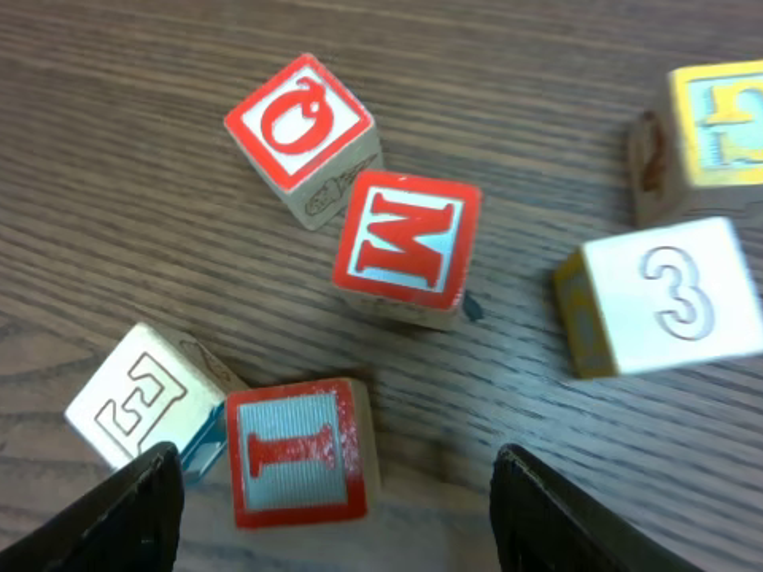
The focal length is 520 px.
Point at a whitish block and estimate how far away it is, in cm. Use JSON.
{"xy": [150, 399], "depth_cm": 12.1}
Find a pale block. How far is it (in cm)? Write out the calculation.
Location: (301, 127)
Edges: (264, 179), (357, 100)
Size in pixels = √((357 − 264)² + (179 − 100)²) = 122 px
Physical size ≈ 3.1 cm
Distance = focal length × physical size ÷ size in pixels = 520 × 3.1 ÷ 122 = 13.2 cm
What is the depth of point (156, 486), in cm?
8.2
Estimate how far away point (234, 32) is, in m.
0.180
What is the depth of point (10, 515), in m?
0.153
